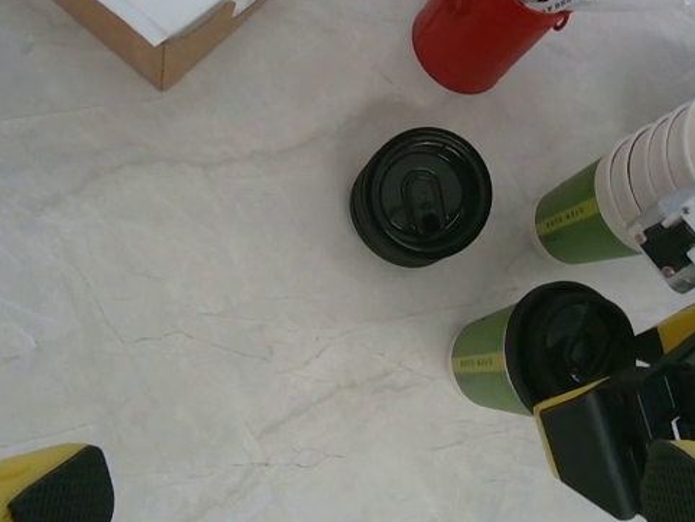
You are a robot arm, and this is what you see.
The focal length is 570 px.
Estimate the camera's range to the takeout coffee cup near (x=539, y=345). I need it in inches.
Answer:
12.5
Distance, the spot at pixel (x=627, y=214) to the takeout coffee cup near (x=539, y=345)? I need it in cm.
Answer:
11.8
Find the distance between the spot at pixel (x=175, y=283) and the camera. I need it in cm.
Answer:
37.8
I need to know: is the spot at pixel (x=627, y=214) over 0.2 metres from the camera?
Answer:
yes
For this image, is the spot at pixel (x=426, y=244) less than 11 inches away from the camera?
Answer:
no
